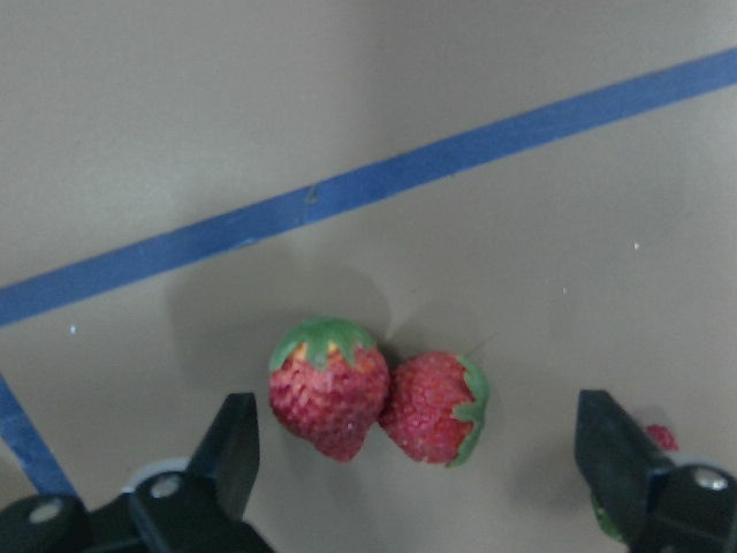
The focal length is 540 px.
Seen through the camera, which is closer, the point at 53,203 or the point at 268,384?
the point at 53,203

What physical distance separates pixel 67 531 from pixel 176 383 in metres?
0.066

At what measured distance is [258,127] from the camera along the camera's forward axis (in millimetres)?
135

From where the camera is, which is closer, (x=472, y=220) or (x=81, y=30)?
(x=81, y=30)

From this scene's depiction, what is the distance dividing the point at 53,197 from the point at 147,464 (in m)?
0.082

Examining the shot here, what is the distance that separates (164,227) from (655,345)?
15.6 cm

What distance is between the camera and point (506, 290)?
6.36 inches

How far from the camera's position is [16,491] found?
15.8 cm

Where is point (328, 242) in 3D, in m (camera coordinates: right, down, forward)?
(-0.013, -0.009, 0.148)

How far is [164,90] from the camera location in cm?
12.9

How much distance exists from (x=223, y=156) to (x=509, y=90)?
7.6 cm

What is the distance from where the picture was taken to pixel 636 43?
143 mm

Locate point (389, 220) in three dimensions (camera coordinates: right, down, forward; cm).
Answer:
(0.3, -1.5, 14.9)

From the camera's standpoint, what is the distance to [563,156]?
15.0cm

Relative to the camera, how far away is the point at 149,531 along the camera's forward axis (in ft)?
0.289

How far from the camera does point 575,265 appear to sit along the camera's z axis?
6.40 inches

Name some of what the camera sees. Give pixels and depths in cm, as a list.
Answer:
- strawberries [328,387]: 13.4 cm

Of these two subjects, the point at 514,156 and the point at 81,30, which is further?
the point at 514,156
